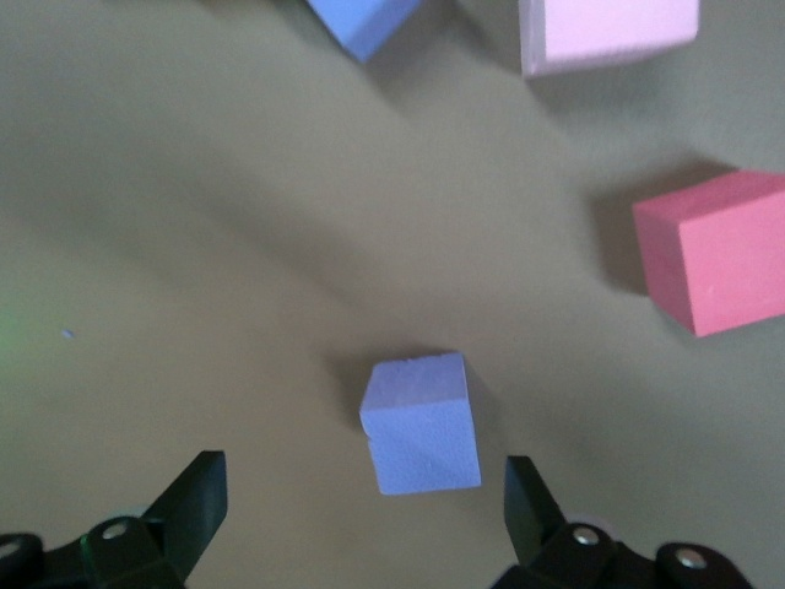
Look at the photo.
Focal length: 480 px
The purple block at (415, 411) vs the small light blue cube at (361, 25), closer to tool tip?
Options: the small light blue cube | the purple block
the purple block
How far must you still advance to be level with the pink block at (713, 236)?
Options: 0.058 metres | 0.094 metres | 0.153 metres
0.058 metres
Is the pink block at (713, 236) positioned to the left or right of the gripper in this frame?
Options: right | left
right
